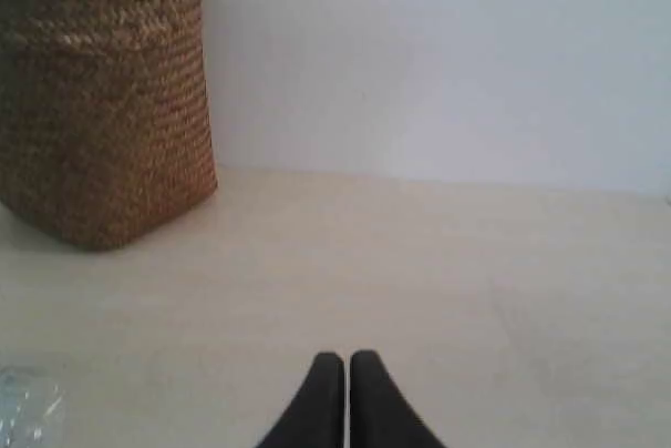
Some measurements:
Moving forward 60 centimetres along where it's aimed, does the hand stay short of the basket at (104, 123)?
No
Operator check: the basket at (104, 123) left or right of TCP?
Compared with the jaws, the basket at (104, 123) is off to the left.
